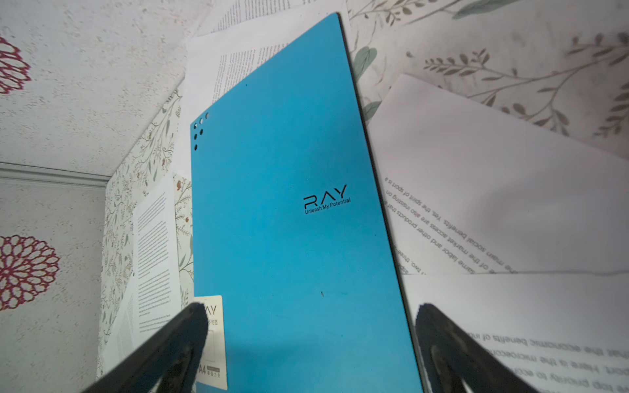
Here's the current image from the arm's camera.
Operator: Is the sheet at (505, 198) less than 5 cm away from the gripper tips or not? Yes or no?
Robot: no
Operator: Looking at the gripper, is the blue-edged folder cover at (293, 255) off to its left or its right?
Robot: left
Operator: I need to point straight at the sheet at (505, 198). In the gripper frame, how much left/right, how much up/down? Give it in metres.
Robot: right 0.10 m, up 0.03 m
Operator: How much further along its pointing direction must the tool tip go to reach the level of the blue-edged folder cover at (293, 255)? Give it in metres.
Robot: 0.08 m
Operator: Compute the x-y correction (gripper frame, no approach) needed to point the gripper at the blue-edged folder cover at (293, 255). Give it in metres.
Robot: left 0.01 m, down 0.04 m
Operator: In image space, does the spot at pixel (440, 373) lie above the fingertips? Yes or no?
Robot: no
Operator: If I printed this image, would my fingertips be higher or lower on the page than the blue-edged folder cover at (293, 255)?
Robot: lower
